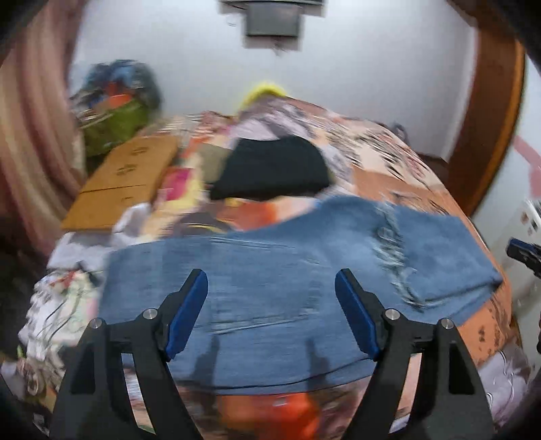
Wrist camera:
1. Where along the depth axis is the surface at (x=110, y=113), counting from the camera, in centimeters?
93.9 cm
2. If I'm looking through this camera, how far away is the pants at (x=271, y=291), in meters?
0.204 m
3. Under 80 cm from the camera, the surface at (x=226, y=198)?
yes
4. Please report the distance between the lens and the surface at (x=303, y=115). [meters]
0.717 m
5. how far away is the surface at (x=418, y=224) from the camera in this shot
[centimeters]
25.4 cm
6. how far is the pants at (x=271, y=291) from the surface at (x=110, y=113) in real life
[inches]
59.5 in
